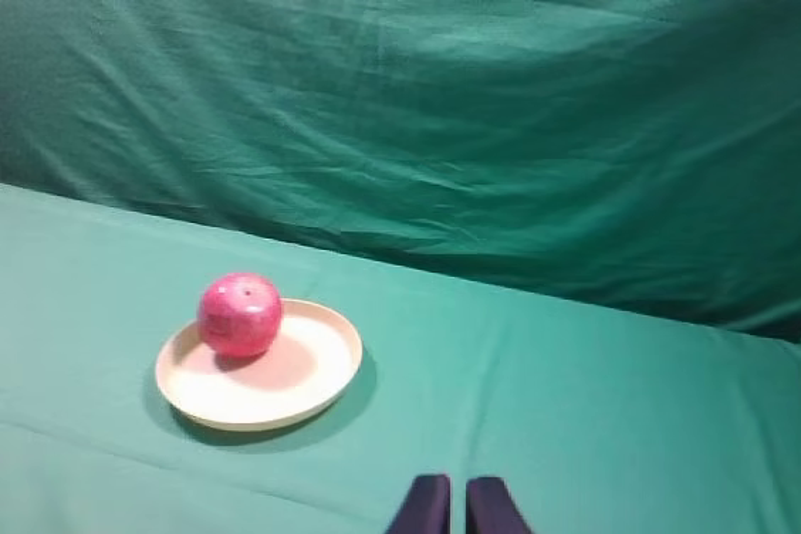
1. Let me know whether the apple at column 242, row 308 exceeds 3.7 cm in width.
Yep
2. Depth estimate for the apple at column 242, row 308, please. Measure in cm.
About 62.1 cm
